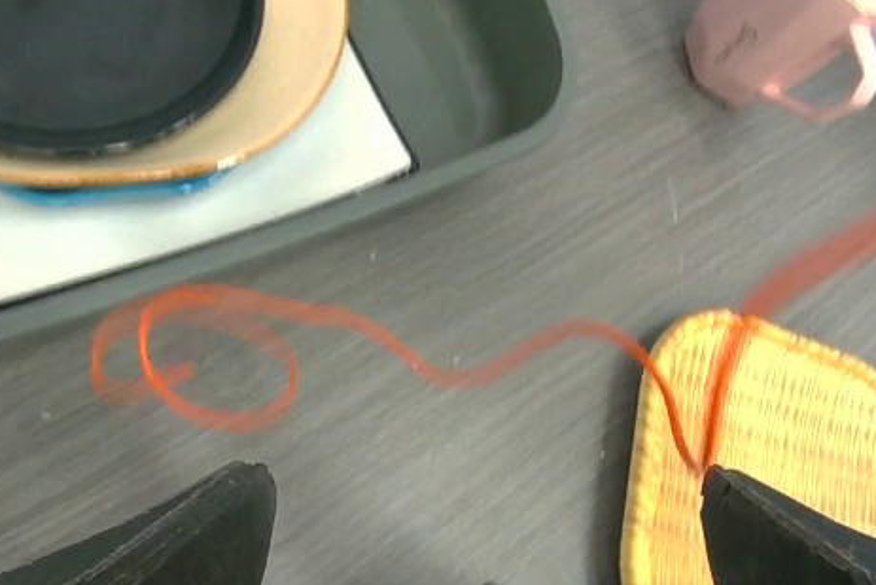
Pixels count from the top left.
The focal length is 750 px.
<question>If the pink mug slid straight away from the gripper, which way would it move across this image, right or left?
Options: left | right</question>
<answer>right</answer>
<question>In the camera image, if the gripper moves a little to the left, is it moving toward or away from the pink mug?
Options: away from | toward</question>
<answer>away from</answer>
